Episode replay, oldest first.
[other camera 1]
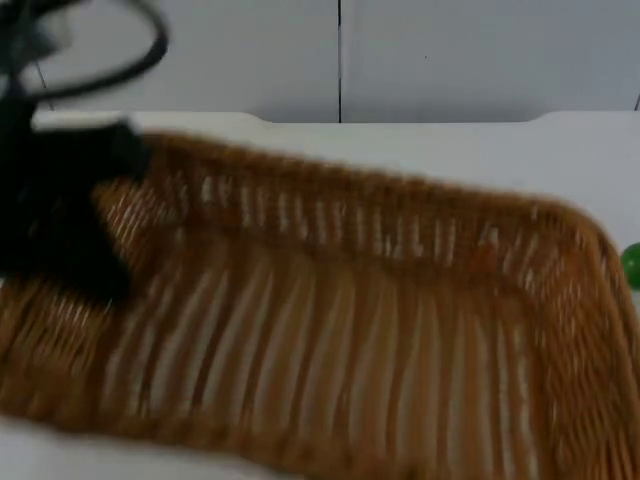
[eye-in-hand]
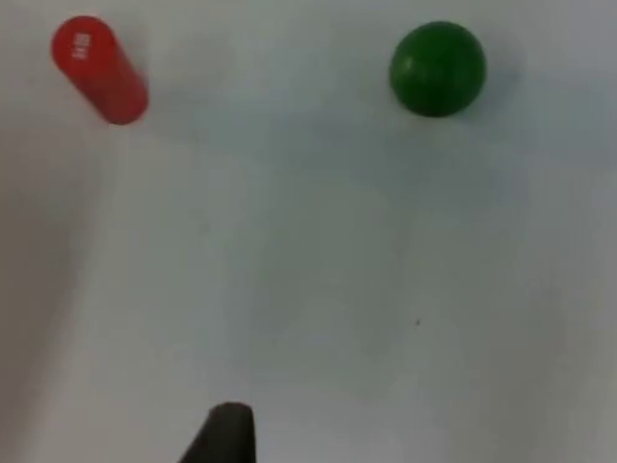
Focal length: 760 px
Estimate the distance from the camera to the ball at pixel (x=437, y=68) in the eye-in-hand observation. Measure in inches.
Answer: The camera is 13.8 inches from the ball at pixel (x=437, y=68) in the eye-in-hand observation.
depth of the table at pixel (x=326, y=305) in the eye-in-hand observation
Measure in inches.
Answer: Roughly 14.4 inches from the viewpoint.
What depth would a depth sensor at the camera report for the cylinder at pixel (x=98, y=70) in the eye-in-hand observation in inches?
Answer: Roughly 13.2 inches.
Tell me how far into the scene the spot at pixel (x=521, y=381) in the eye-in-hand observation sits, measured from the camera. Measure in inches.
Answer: Estimated at 13.9 inches.
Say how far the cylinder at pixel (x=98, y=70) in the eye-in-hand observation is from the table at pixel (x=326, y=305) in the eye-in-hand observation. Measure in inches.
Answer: Close to 5.9 inches.
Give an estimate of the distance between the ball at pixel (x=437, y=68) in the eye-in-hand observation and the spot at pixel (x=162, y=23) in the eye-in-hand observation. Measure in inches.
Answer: I'd say 5.8 inches.
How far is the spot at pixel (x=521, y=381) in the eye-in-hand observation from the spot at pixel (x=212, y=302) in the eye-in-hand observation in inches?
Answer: It's about 5.9 inches.
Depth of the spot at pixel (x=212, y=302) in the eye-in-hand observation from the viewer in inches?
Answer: 14.5 inches.
